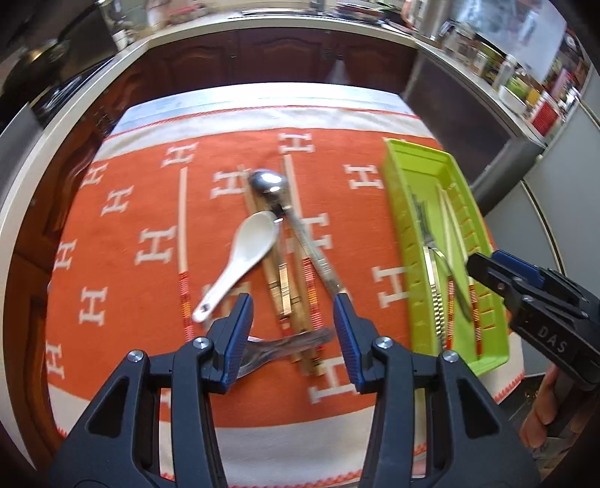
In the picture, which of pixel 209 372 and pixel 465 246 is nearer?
pixel 209 372

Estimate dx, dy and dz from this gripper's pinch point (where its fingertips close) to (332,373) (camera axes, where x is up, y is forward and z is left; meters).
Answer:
(-0.090, 0.051, -0.035)

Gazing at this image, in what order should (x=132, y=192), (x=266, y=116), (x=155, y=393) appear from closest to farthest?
(x=155, y=393), (x=132, y=192), (x=266, y=116)

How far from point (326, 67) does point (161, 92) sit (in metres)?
0.691

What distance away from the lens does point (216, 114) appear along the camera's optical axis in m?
0.350

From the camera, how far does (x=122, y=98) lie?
1.510ft

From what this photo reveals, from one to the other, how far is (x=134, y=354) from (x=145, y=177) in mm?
294

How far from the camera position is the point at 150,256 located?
0.222m

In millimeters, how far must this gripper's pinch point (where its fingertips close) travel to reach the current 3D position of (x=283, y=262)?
95

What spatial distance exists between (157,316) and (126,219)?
0.140m

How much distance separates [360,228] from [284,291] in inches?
4.51

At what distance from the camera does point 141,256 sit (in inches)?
8.72

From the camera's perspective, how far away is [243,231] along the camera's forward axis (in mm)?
232

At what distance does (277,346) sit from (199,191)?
20.1cm

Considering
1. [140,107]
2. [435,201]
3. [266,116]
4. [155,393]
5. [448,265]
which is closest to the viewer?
[155,393]

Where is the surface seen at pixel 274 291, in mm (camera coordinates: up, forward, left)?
(-52, 212, 18)

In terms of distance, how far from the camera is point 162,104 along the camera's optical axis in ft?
1.262

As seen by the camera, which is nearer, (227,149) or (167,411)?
(167,411)

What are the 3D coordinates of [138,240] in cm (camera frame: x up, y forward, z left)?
(-0.5, 23.0, 18.5)

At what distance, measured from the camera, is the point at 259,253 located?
0.719 ft

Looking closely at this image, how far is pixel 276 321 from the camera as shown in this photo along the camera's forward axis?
0.664 ft

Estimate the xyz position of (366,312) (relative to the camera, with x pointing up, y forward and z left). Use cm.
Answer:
(-7.5, 21.1, -7.2)

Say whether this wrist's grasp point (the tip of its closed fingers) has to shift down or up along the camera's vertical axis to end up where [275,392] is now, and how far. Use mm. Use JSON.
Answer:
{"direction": "down", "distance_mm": 103}

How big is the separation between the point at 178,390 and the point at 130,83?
0.852 metres

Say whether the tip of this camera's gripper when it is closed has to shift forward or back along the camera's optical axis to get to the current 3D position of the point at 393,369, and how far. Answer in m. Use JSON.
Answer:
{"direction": "back", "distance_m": 0.069}

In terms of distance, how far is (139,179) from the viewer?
0.274 metres

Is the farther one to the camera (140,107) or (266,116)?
(140,107)
